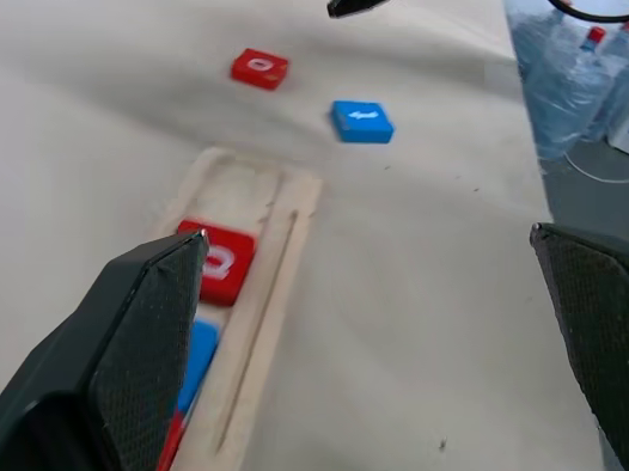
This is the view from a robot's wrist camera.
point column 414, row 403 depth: 162 millimeters.
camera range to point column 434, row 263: 211 millimeters.
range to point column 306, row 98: 292 millimeters.
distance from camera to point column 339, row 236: 213 millimeters.
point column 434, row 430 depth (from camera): 156 millimeters.
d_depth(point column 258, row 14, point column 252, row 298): 188 millimeters.
